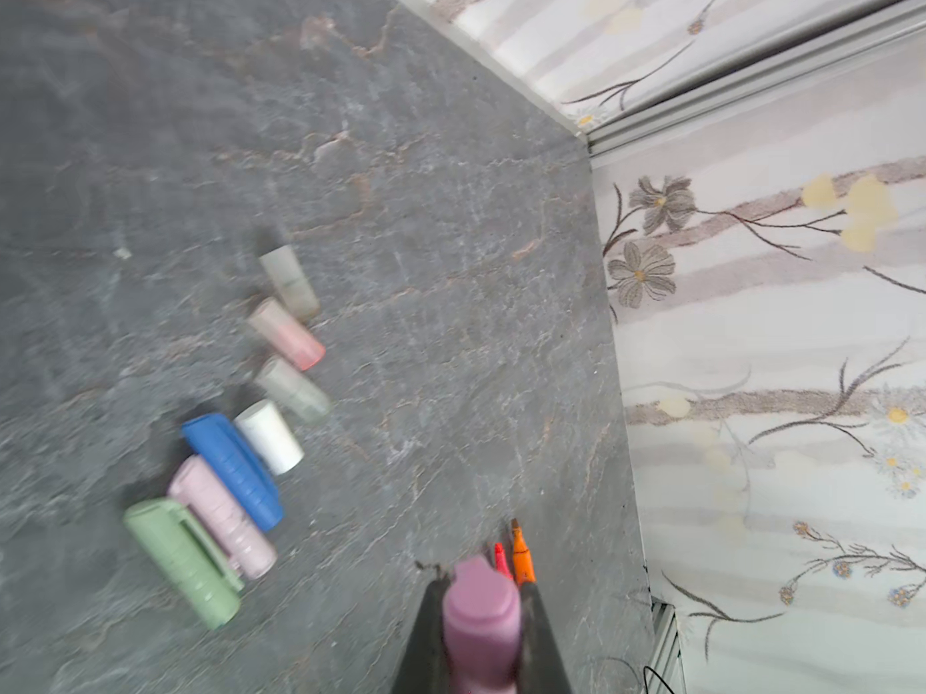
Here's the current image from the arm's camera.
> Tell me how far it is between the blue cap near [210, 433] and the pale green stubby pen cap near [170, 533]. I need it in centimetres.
approx 3.7 centimetres
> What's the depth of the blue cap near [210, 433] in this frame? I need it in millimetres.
185 millimetres from the camera.
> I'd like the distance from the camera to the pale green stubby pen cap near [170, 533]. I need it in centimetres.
Looks like 17.0 centimetres.
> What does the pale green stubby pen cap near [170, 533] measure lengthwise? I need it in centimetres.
Somewhere around 5.7 centimetres.
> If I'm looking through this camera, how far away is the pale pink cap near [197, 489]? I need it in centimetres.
Approximately 17.9 centimetres.
